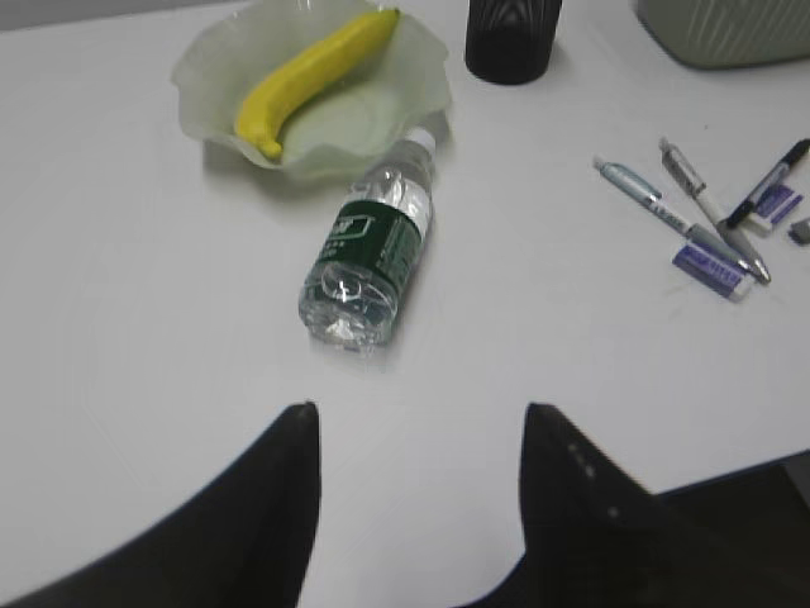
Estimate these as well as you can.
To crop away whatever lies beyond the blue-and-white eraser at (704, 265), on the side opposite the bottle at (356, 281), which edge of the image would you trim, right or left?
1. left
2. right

2. right

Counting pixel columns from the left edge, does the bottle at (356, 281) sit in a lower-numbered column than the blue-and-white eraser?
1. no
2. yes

2. yes

